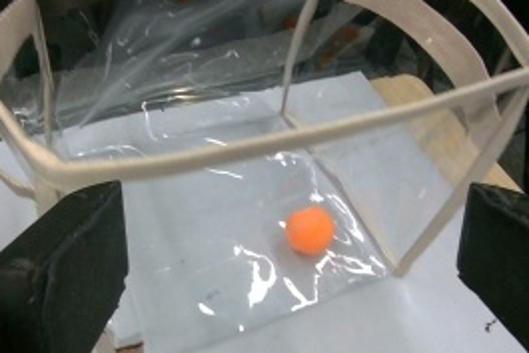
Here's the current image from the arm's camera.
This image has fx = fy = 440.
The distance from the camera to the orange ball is 367 mm.
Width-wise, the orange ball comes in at 41 mm.
